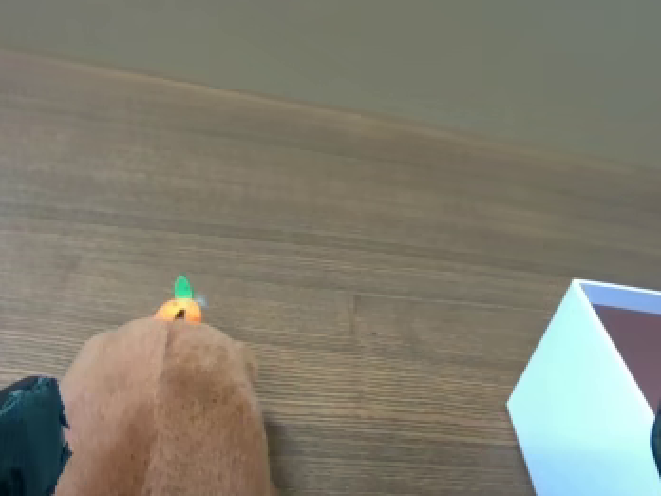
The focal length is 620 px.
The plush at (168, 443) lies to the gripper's left.
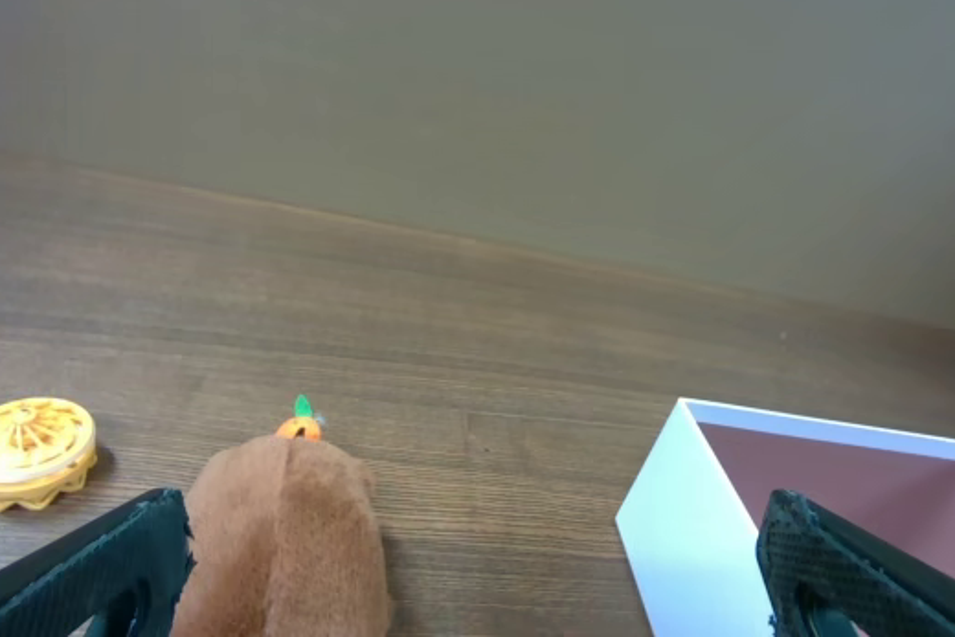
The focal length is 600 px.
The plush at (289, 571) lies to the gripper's left.
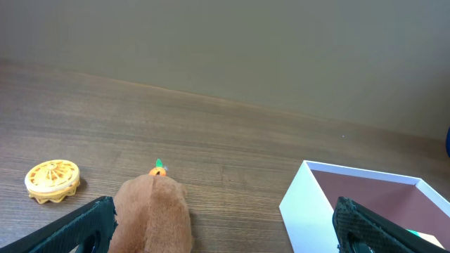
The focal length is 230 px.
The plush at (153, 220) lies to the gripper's left.
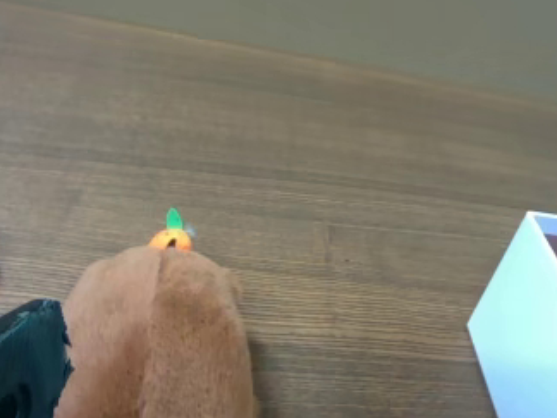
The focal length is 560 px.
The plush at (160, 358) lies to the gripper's left.
